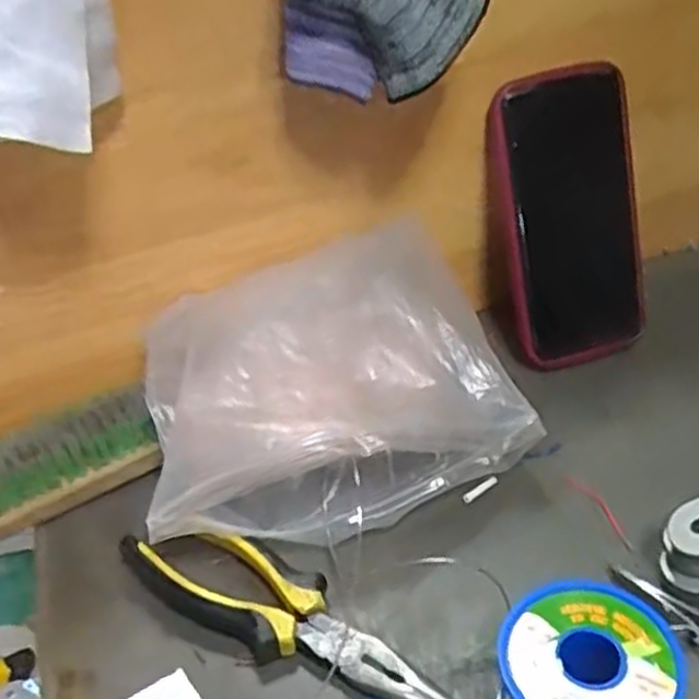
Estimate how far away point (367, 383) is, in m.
0.407
